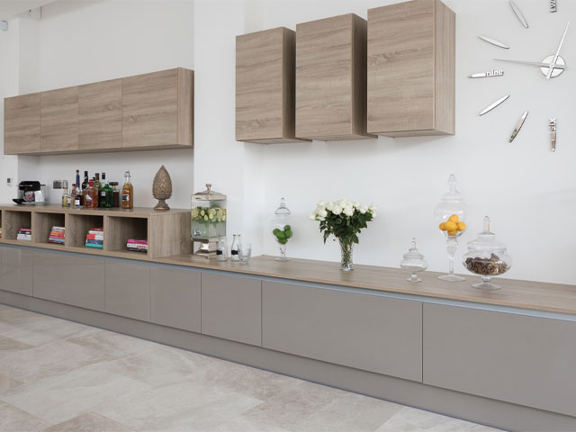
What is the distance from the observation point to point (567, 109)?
9.18 ft

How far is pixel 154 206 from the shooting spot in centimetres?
469

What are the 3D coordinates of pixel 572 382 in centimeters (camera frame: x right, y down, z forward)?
(123, 72, 224)

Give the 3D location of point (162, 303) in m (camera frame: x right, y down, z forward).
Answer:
(-0.90, 0.63, 3.72)

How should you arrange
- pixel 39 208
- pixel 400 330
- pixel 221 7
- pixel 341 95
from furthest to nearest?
pixel 39 208, pixel 221 7, pixel 341 95, pixel 400 330

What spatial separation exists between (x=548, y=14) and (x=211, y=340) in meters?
2.84

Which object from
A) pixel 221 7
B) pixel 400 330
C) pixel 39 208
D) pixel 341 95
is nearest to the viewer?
pixel 400 330

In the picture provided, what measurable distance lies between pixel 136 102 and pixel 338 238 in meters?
2.10

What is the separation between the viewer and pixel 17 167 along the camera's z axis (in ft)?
18.1

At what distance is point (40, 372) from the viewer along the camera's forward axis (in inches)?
126

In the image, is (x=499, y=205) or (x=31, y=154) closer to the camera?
(x=499, y=205)

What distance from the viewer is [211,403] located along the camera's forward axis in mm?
2760

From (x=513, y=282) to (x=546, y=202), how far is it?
0.48 m

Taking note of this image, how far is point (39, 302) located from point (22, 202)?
119cm

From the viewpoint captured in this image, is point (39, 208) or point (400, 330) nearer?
point (400, 330)

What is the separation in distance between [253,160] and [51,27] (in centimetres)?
320

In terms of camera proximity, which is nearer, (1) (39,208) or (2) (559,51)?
(2) (559,51)

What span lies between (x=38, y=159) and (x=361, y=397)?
4536mm

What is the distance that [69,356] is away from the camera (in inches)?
137

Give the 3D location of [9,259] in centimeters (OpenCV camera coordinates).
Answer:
(-261, 41, 486)

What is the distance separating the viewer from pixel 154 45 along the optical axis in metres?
4.62

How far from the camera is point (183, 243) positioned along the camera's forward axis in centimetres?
403

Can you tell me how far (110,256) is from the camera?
13.4 ft
